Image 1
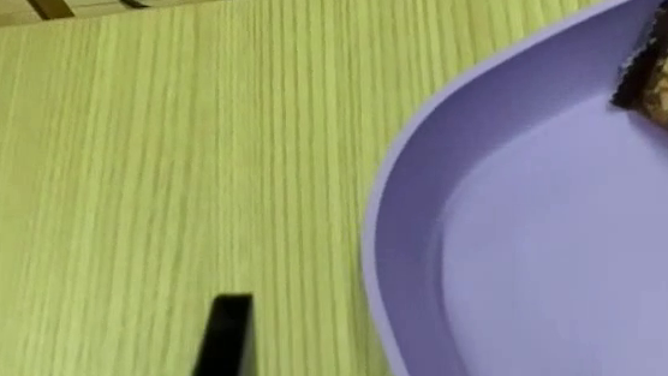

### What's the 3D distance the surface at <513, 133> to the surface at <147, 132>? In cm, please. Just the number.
12.4

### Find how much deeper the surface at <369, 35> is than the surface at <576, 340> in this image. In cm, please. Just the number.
5.6

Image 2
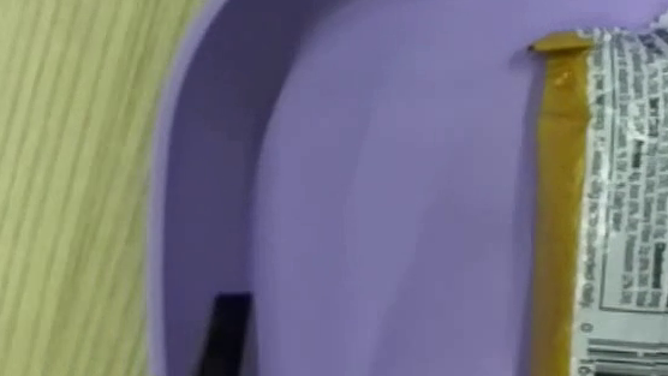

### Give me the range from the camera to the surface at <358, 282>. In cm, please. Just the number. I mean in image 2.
21.4

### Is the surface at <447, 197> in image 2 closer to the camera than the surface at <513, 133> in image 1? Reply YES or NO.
YES

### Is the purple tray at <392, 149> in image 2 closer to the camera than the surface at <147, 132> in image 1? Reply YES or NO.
YES

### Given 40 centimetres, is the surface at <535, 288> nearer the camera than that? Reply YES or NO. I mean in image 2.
YES

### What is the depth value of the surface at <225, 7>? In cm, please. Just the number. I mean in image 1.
32.1

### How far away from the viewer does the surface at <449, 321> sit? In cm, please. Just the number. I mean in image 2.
21.4

